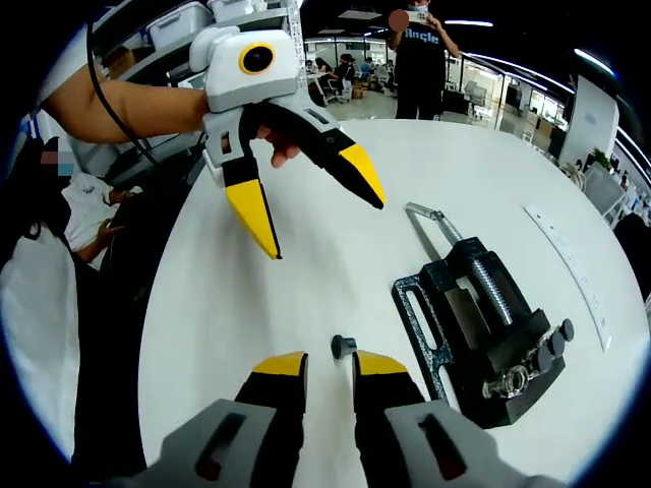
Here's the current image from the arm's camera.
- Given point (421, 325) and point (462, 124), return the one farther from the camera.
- Point (462, 124)
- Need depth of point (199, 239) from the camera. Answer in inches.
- 9.7 inches
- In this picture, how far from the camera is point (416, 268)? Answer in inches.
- 7.7 inches
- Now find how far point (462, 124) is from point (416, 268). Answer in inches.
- 27.2 inches
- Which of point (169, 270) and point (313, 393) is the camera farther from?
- Point (169, 270)
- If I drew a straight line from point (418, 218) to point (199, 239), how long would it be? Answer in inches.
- 10.9 inches
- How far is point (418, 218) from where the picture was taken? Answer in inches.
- 9.5 inches
